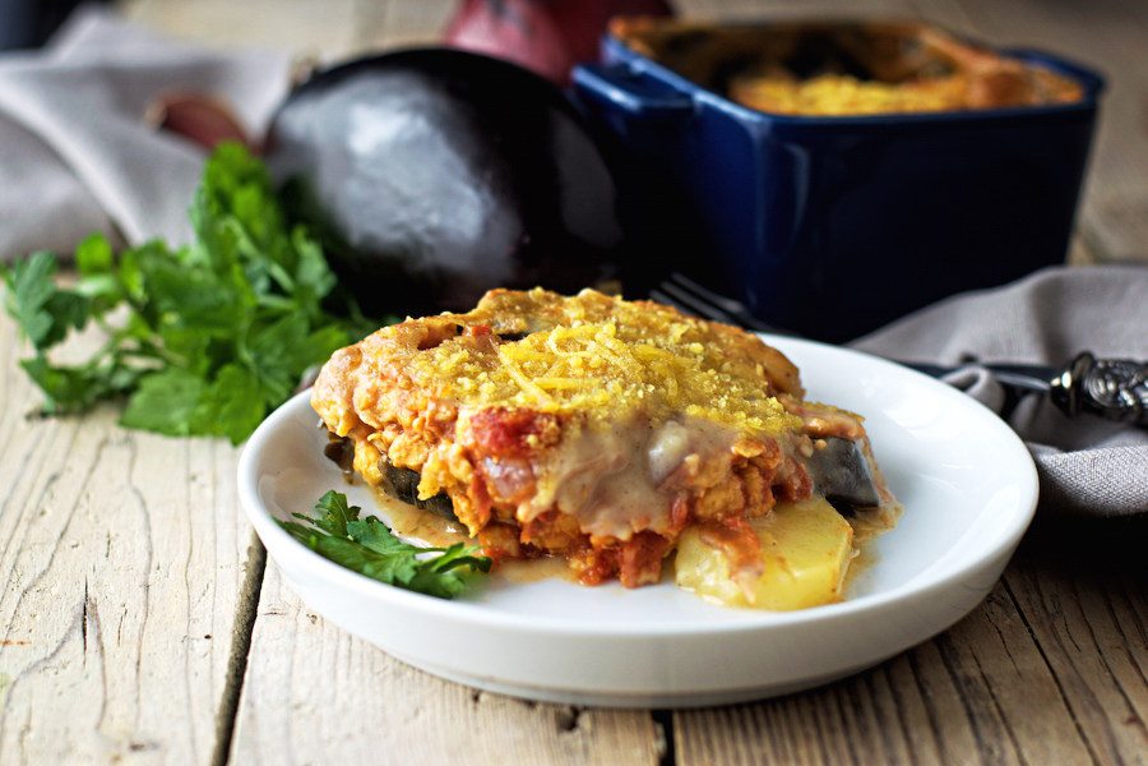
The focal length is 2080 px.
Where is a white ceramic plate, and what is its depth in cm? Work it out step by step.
Position in the image: (679, 624)
Endpoints: (309, 605), (1023, 529)
Size in the image = sqrt((1023 - 309)^2 + (605 - 529)^2) = 718 px
Physical size ≈ 16.9 cm
Distance = focal length * physical size / size in the image = 2080 * 16.9 / 718 = 49.0 cm
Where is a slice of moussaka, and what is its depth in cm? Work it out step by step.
Position in the image: (592, 432)
Endpoints: (311, 396), (878, 473)
Size in the image = sqrt((878 - 311)^2 + (473 - 396)^2) = 572 px
Physical size ≈ 14.2 cm
Distance = focal length * physical size / size in the image = 2080 * 14.2 / 572 = 51.6 cm
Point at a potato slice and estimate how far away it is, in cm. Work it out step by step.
Position in the image: (785, 555)
Endpoints: (677, 578), (852, 545)
Size in the image = sqrt((852 - 677)^2 + (578 - 545)^2) = 178 px
Physical size ≈ 4.3 cm
Distance = focal length * physical size / size in the image = 2080 * 4.3 / 178 = 50.2 cm
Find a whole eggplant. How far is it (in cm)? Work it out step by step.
Position in the image: (444, 179)
Endpoints: (268, 135), (620, 227)
Size in the image = sqrt((620 - 268)^2 + (227 - 135)^2) = 364 px
Physical size ≈ 12.6 cm
Distance = focal length * physical size / size in the image = 2080 * 12.6 / 364 = 72.0 cm
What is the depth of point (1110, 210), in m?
0.916
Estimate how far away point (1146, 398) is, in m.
0.598
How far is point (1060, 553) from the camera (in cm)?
57.0
